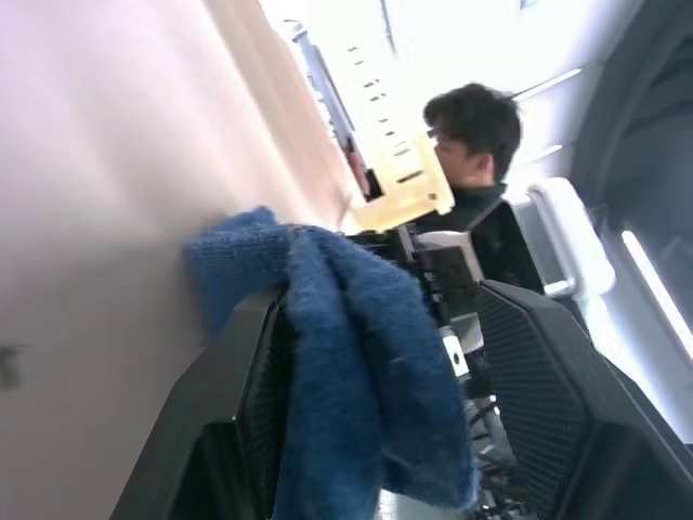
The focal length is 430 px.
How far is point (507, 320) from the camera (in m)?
0.085
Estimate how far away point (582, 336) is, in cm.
7.1
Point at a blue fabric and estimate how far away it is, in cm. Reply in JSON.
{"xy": [376, 421], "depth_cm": 9.2}
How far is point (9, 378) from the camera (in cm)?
7.9
